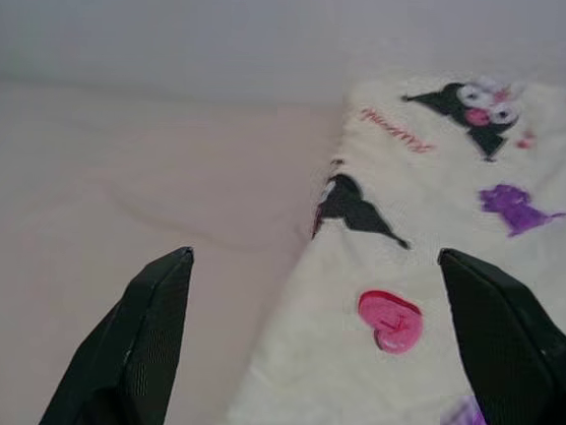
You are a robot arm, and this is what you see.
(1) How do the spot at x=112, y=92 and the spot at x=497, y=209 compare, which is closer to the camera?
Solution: spot at x=497, y=209
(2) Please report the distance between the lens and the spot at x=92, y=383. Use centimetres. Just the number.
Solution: 6.4
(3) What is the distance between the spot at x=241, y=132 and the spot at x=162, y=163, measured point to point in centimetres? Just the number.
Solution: 17.8
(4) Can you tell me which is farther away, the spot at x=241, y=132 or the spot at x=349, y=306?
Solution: spot at x=241, y=132
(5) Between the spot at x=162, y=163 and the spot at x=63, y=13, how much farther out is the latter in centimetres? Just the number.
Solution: 17.7
